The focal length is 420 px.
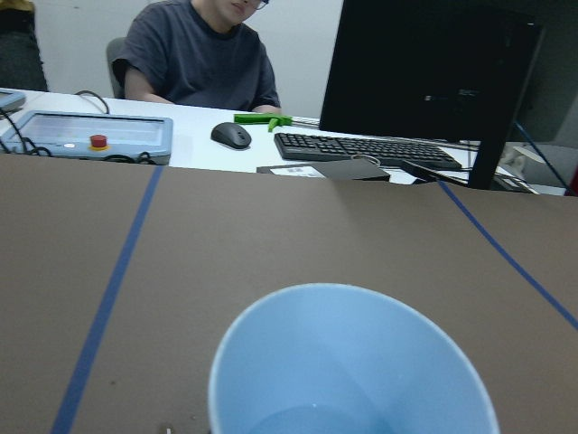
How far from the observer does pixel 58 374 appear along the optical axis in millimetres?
256

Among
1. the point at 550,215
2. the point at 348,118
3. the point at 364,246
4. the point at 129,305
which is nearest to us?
the point at 129,305

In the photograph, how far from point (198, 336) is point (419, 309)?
0.19 meters

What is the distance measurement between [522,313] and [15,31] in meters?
1.65

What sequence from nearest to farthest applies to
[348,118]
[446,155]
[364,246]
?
[364,246], [348,118], [446,155]

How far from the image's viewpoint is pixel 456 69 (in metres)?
0.67

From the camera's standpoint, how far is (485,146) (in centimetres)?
67.5

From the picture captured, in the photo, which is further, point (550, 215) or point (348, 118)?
point (348, 118)

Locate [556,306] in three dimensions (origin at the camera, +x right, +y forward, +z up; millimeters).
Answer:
(251, 390, -85)

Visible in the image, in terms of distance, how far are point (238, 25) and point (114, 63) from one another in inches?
15.70

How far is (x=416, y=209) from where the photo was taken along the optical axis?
1.751 ft

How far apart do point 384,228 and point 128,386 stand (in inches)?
12.50

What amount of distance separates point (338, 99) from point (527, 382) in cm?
46.5

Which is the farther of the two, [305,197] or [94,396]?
[305,197]

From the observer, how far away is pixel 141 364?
0.888ft

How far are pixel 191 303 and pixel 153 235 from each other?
0.10 metres

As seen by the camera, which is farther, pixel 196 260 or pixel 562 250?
pixel 562 250

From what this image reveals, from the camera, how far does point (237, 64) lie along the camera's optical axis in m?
1.34

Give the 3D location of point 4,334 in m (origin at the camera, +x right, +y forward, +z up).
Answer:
(-0.190, 0.278, -0.080)

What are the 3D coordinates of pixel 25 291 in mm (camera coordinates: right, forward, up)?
(-200, 315, -58)

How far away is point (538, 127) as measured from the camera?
31.48 inches

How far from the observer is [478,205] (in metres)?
0.57

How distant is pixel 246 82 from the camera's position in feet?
4.51
